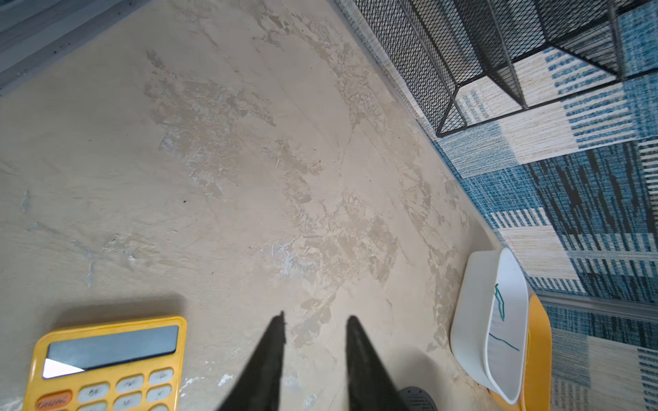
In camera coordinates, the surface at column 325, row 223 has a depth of 30.7 centimeters.
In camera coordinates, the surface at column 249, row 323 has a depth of 23.7 centimeters.
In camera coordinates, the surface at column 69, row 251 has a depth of 17.2 centimeters.
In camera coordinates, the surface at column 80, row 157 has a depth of 18.2 centimeters.
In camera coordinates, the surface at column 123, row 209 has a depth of 19.3 centimeters.
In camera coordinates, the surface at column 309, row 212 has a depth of 29.5 centimeters.
